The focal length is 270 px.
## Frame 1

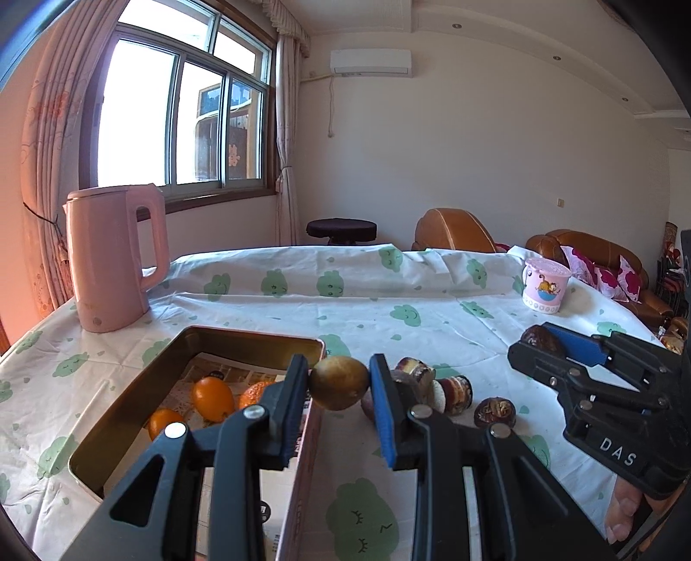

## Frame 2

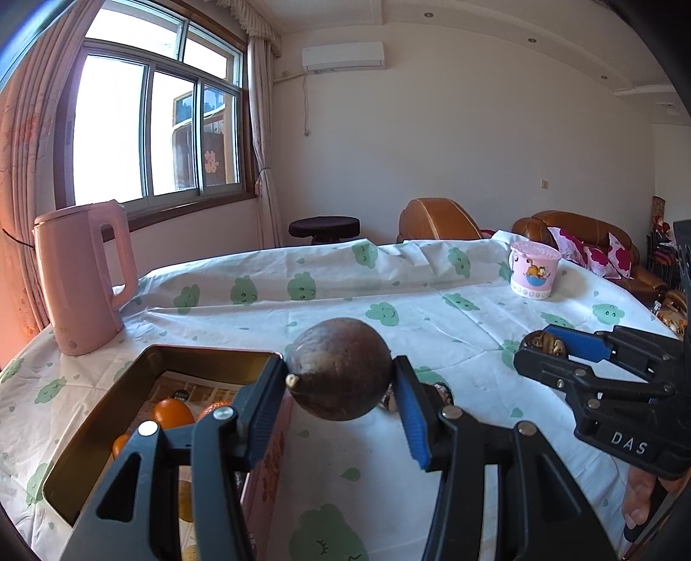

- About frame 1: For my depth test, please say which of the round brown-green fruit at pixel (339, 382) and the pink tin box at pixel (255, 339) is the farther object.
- Of the round brown-green fruit at pixel (339, 382) and the pink tin box at pixel (255, 339), the more remote from the camera is the pink tin box.
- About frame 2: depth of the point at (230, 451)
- The camera's distance to the point at (230, 451) comes out to 6.2 cm.
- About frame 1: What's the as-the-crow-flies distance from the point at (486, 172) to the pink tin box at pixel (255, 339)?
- The distance of the point at (486, 172) from the pink tin box at pixel (255, 339) is about 265.9 cm.
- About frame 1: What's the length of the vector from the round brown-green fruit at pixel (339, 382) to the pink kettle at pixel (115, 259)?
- A string stretched from the round brown-green fruit at pixel (339, 382) to the pink kettle at pixel (115, 259) would measure 38.0 cm.
